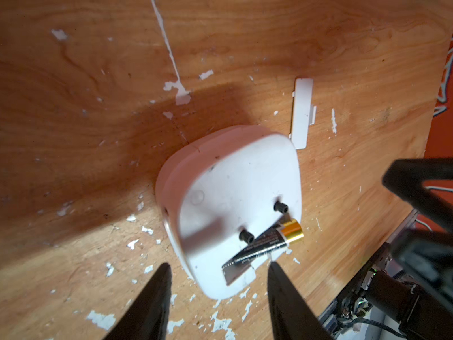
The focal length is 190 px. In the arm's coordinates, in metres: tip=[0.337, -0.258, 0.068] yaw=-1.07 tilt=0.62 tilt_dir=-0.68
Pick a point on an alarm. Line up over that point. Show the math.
Alarm: at (227, 206)
Where the gripper would land: (214, 265)
Offset right in the image ~ 0.007 m
Offset up in the image ~ 0.029 m
Image right, in the arm's axes = (cos(yaw), sin(yaw)) = (cos(-1.07), sin(-1.07)) = (0.480, -0.877)
Image up, in the arm's axes = (-sin(yaw), cos(yaw)) = (0.877, 0.480)
Move = offset right * image right + offset up * image up = 0.007 * (0.480, -0.877) + 0.029 * (0.877, 0.480) = (0.029, 0.008) m
Target = tip + move = (0.337, -0.258) + (0.029, 0.008) = (0.366, -0.250) m
Distance to move = sqrt(0.029**2 + 0.008**2) = 0.030 m
Lined up before the move (within 0.02 m)? 0.030 >= 0.02, so no
